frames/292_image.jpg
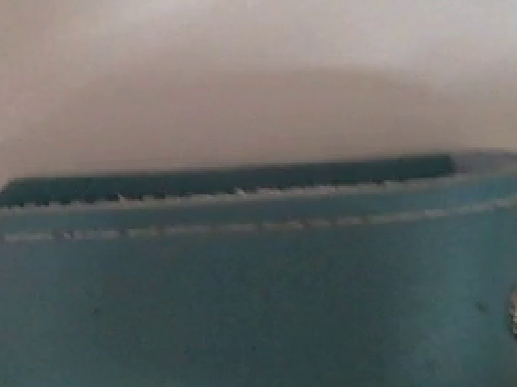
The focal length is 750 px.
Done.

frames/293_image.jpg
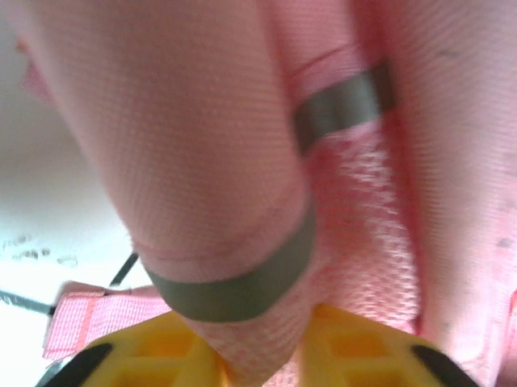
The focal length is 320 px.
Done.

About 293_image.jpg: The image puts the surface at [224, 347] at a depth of 66 mm.
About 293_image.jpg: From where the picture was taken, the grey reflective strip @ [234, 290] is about 61 mm away.
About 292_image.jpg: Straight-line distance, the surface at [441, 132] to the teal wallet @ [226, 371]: 42 mm.
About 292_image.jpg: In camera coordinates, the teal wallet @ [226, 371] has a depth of 84 mm.
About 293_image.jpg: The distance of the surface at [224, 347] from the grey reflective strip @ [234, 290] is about 14 mm.
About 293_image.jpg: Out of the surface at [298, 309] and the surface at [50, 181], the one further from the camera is the surface at [50, 181].
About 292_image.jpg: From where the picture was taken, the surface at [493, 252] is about 81 mm away.
